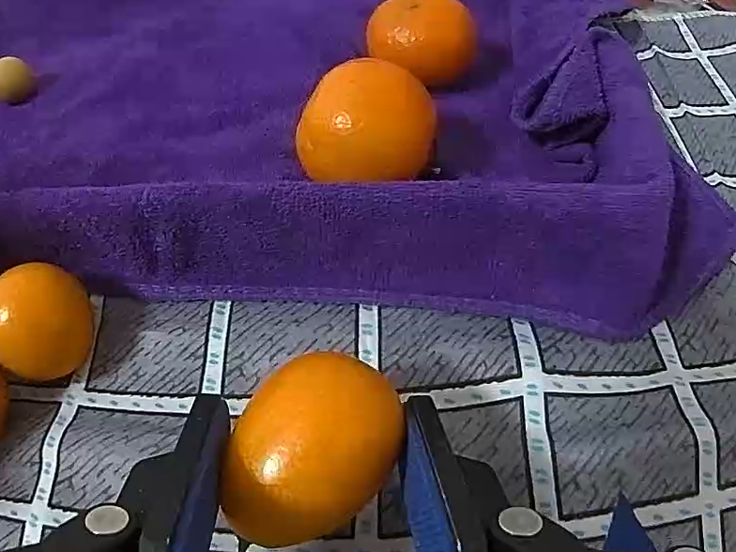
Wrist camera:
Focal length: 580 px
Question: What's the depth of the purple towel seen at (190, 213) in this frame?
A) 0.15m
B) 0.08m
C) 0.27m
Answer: A

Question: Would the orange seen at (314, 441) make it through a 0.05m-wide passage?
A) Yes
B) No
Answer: A

